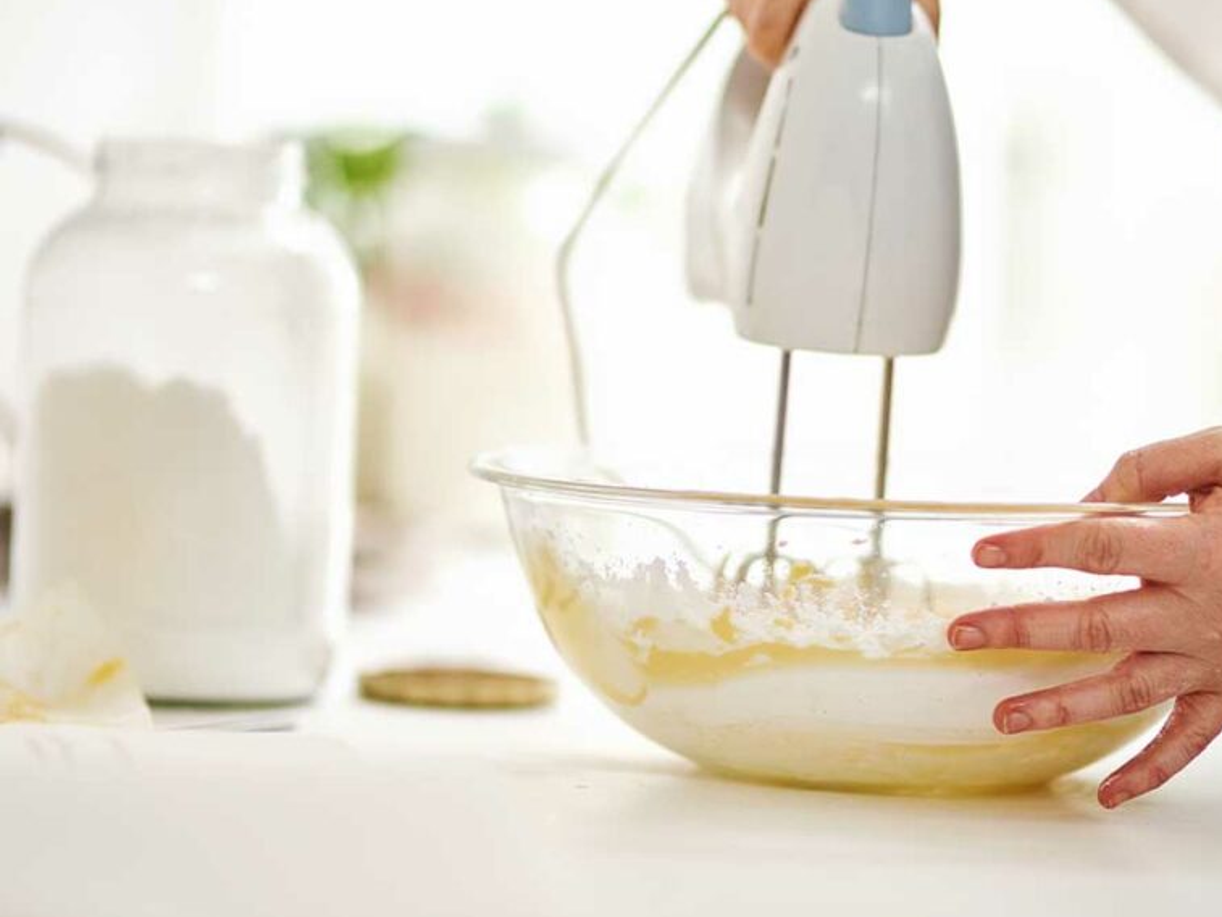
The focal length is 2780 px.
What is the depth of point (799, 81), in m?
1.088
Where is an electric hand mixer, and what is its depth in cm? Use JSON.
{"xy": [827, 189], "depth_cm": 107.8}
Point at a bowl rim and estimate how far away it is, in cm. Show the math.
Position in the image: (803, 502)
Edge pixels: (470, 467), (1179, 517)
Size in the image = sqrt((1179 - 470)^2 + (517 - 467)^2) = 711 px
True size: about 25.9 cm
Depth = focal length * true size / size in the image = 2780 * 25.9 / 711 = 101.3 cm
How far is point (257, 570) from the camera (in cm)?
123.8
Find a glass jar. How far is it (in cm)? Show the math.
Position in the image: (192, 417)
Edge pixels: (178, 144), (207, 701)
Size in the image = sqrt((207 - 178)^2 + (701 - 144)^2) = 558 px
True size: about 24.8 cm
Depth = focal length * true size / size in the image = 2780 * 24.8 / 558 = 123.6 cm
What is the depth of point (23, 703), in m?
1.080
